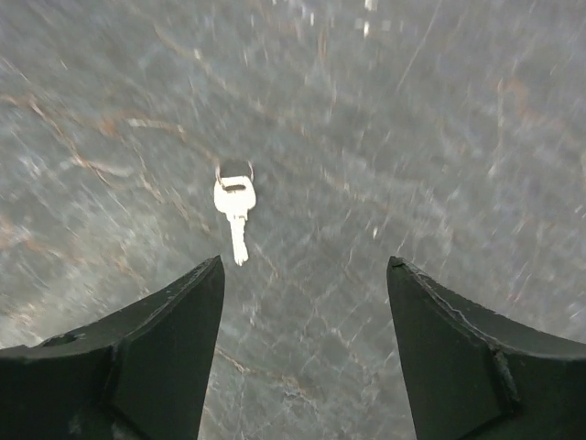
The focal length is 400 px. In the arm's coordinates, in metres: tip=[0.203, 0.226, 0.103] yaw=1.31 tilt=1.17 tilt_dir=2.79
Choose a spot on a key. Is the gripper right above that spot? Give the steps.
Key: at (234, 190)
Going straight down, the gripper lands at: (273, 291)
Offset right in the image ≈ -0.027 m
Offset up in the image ≈ 0.061 m
Image right, in the arm's axes = (cos(yaw), sin(yaw)) = (cos(1.31), sin(1.31)) = (0.258, 0.966)
Image up, in the arm's axes = (-sin(yaw), cos(yaw)) = (-0.966, 0.258)
Move = offset right · image right + offset up · image up = -0.027 · (0.258, 0.966) + 0.061 · (-0.966, 0.258) = (-0.066, -0.010) m
Target = tip + move = (0.203, 0.226) + (-0.066, -0.010) = (0.137, 0.216) m
Length of the move = √((-0.066)² + (-0.010)²) = 0.067 m
Lined up (within 0.02 m)? 0.067 ≥ 0.02, so no
